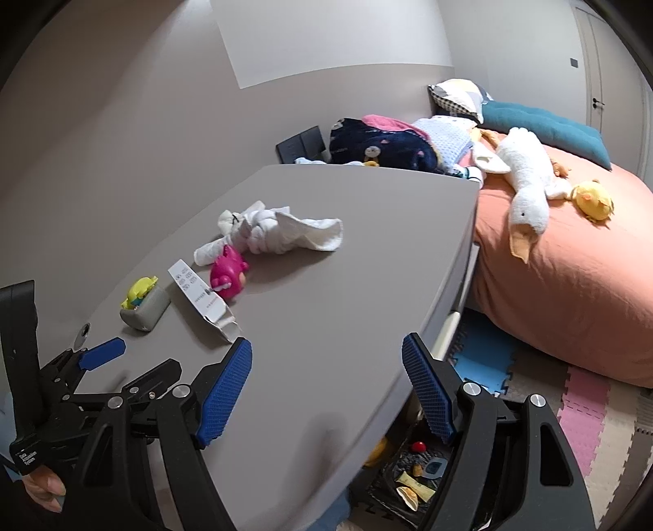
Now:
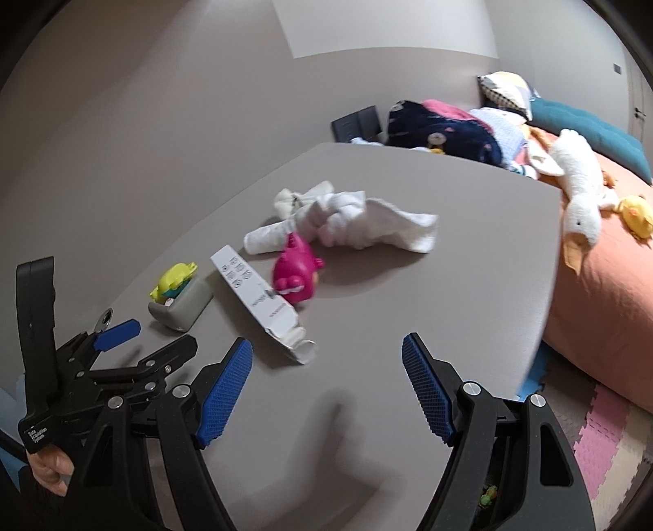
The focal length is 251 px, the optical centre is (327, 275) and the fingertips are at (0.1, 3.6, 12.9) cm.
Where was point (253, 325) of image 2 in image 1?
[196, 316]
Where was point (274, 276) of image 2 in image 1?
[211, 278]
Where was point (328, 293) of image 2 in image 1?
[254, 290]
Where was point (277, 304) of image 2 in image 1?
[212, 298]
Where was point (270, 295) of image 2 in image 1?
[208, 292]
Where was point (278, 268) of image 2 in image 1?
[213, 272]
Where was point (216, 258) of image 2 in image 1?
[172, 270]
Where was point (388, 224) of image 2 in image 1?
[292, 229]
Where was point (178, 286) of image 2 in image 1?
[143, 295]
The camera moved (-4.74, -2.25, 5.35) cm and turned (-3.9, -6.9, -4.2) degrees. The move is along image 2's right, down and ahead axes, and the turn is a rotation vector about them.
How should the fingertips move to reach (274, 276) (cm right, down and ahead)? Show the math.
In image 1: (211, 278)
Lens distortion: too large to triangulate
Depth by eye ≈ 19.8 cm
Right of the camera = (x - centre x) · depth / focal length = (274 - 327) · 19.8 / 251 = -4.2 cm
Down from the camera = (y - centre y) · depth / focal length = (276 - 275) · 19.8 / 251 = 0.1 cm
From the fingertips = (right, down, depth) - fingertips = (-4.2, 0.1, 19.8) - (0.1, 3.6, 12.9) = (-4.3, -3.5, 6.9) cm
Between the fingers? no
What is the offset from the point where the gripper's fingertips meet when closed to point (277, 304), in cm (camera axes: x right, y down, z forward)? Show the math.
In image 1: (212, 298)
Lens distortion: too large to triangulate
Depth by eye ≈ 18.5 cm
Right of the camera = (x - centre x) · depth / focal length = (277 - 327) · 18.5 / 251 = -3.7 cm
Down from the camera = (y - centre y) · depth / focal length = (304 - 275) · 18.5 / 251 = 2.1 cm
From the fingertips = (right, down, depth) - fingertips = (-3.7, 2.1, 18.5) - (0.1, 3.6, 12.9) = (-3.8, -1.5, 5.6) cm
Between the fingers? no
